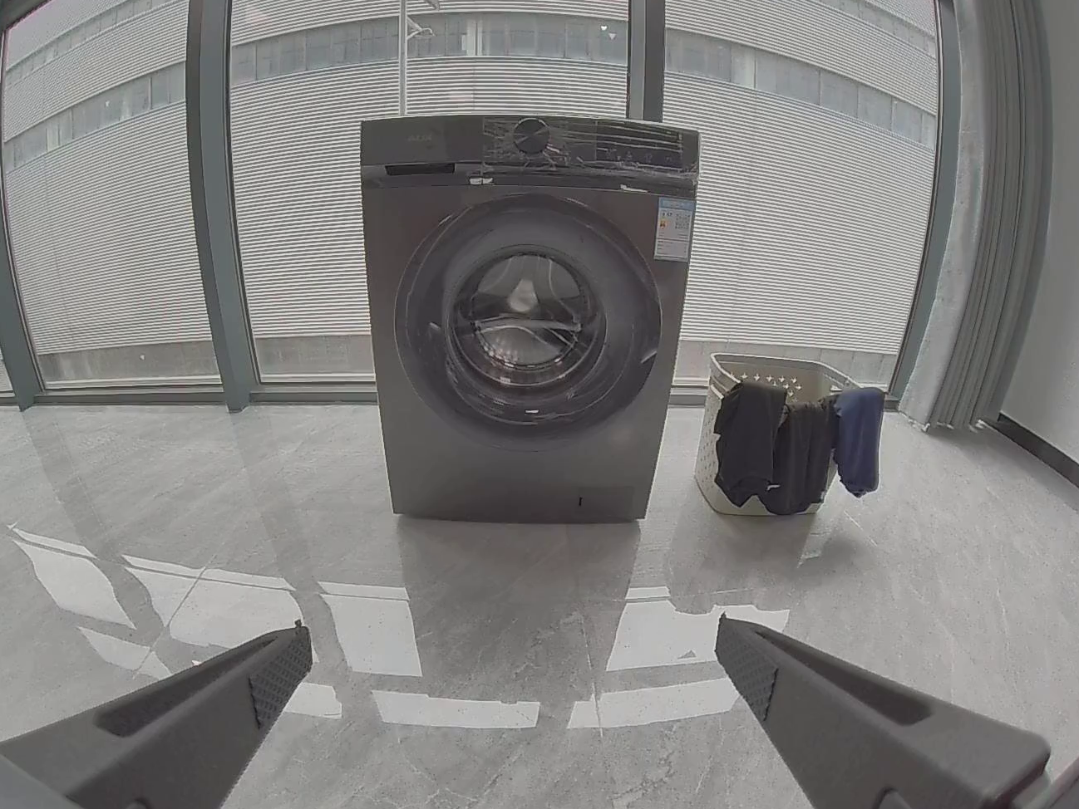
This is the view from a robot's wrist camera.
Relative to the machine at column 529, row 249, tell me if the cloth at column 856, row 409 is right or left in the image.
right
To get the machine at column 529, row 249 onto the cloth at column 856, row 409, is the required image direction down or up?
down
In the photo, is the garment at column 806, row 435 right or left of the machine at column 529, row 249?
right
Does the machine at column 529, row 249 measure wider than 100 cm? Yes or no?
no
